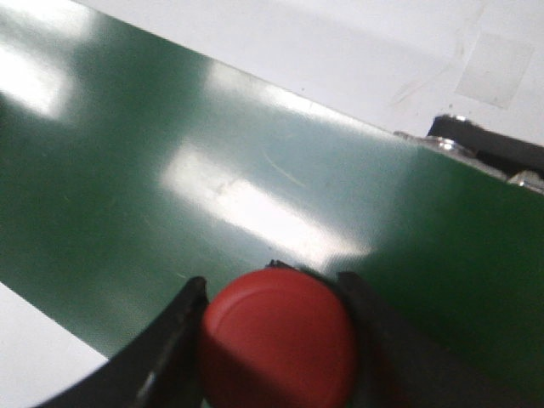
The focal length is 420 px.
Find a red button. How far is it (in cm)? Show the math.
Location: (278, 348)
Edge pixels: (200, 337), (354, 337)
Span in pixels = 354 - 200 = 154 px
Real span ≈ 3.4 cm
Depth = focal length * real span / span in pixels = 420 * 3.4 / 154 = 9.3 cm
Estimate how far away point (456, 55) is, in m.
0.253
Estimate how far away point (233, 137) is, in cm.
19.8
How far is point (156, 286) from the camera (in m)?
0.195
